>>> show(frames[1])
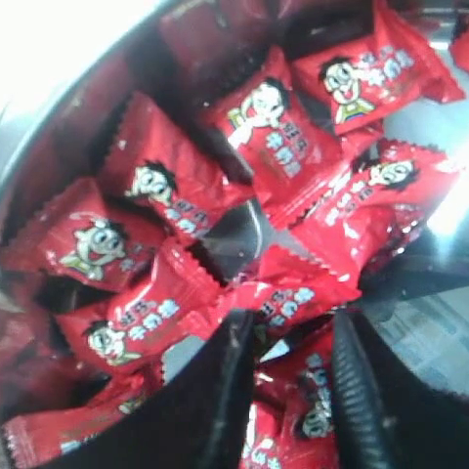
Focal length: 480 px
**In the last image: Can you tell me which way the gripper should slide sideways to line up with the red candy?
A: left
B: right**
B

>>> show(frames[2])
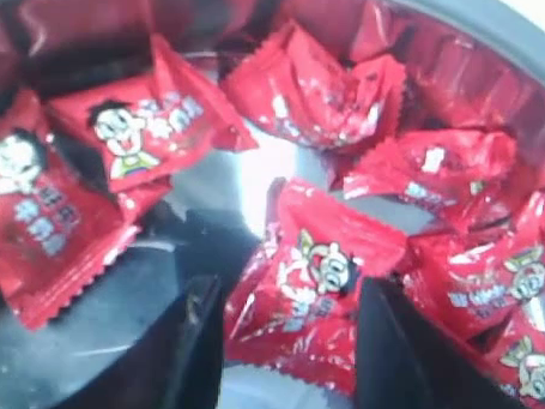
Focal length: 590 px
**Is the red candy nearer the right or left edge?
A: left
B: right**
A

